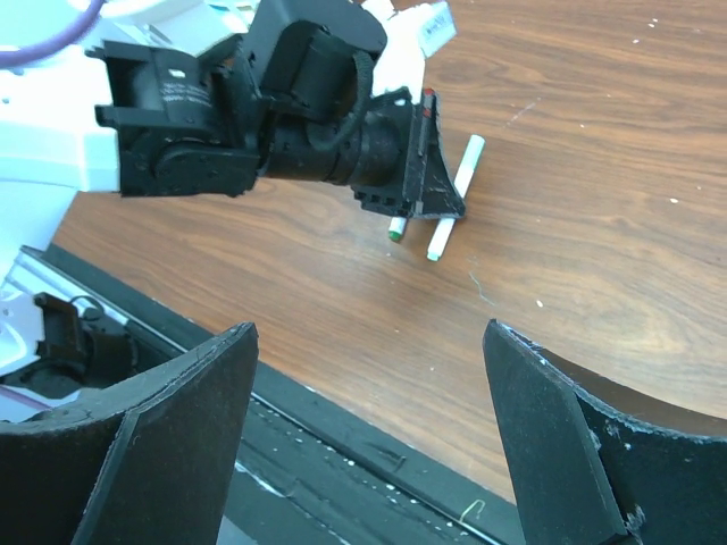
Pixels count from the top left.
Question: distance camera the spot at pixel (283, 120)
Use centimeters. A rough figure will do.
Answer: about 28 cm

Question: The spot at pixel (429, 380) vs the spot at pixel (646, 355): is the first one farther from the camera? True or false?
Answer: true

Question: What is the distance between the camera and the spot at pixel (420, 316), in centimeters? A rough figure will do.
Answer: about 42 cm

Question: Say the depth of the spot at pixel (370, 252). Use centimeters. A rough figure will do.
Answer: about 46 cm

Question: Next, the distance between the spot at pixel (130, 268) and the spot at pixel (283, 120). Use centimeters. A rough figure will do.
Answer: about 41 cm

